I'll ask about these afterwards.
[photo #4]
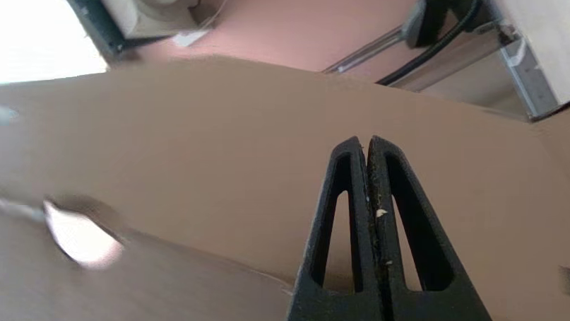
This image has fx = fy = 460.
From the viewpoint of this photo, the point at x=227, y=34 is 151 cm away.
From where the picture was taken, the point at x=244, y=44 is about 149 cm away.
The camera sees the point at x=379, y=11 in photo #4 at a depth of 131 cm.
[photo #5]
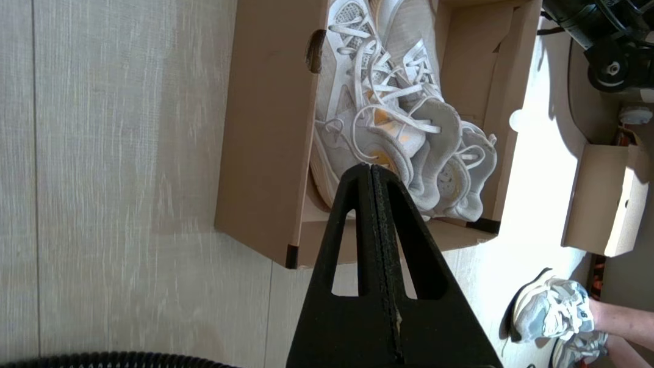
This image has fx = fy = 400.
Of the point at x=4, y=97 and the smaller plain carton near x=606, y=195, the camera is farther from the smaller plain carton near x=606, y=195.
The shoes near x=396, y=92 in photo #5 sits 33 cm from the camera.
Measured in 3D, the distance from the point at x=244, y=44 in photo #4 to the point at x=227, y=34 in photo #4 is 7 cm.
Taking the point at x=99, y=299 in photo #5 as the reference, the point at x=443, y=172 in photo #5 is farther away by 8 cm.
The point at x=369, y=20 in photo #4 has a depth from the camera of 132 cm.
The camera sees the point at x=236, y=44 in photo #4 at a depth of 150 cm.
